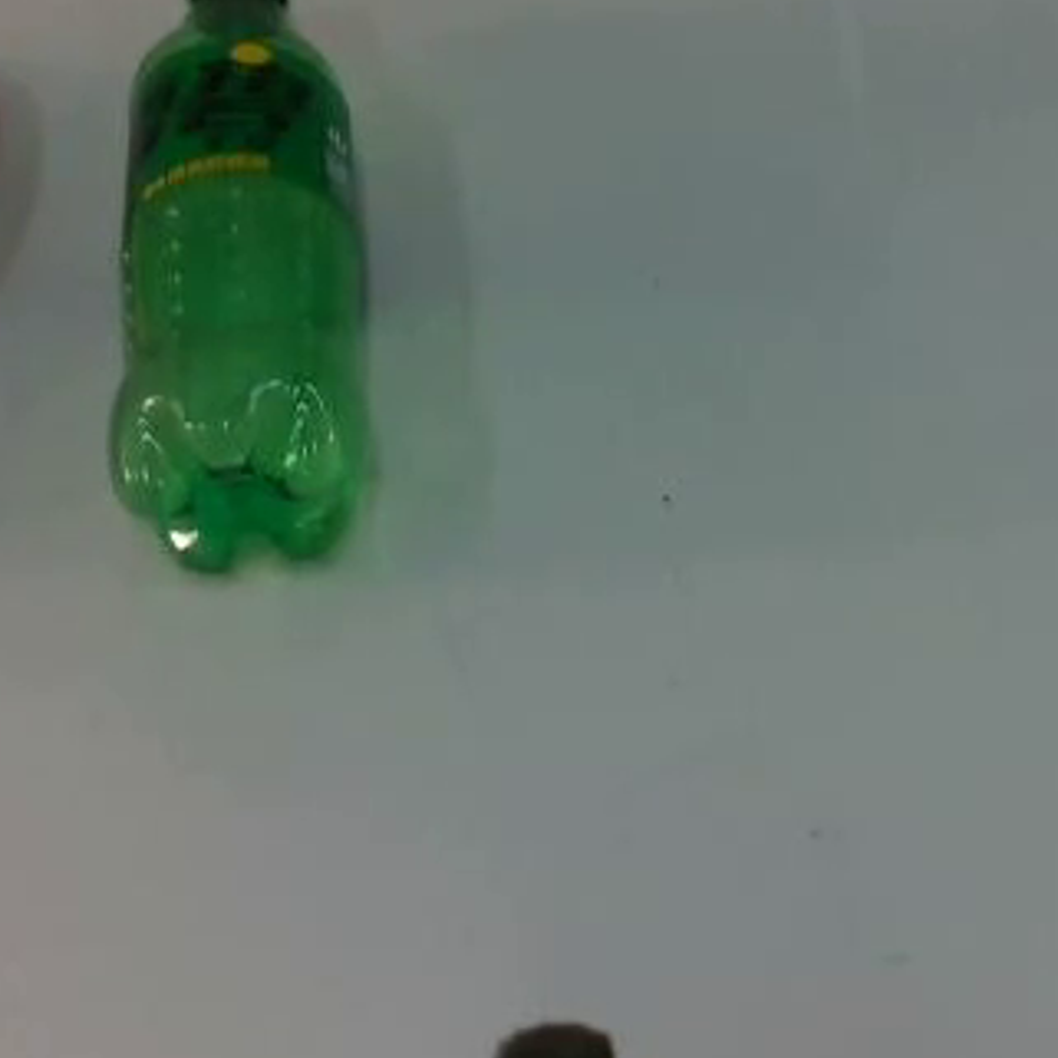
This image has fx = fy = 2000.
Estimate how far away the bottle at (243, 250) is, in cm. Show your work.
Physical size ≈ 6.1 cm
Opposite edges: (123, 250), (360, 250)
Apparent size = 360 - 123 = 237 px
Depth = focal length · physical size / apparent size = 2000 · 6.1 / 237 = 51.5 cm
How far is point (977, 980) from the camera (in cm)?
43.2
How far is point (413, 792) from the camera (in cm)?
47.0
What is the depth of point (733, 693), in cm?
48.5
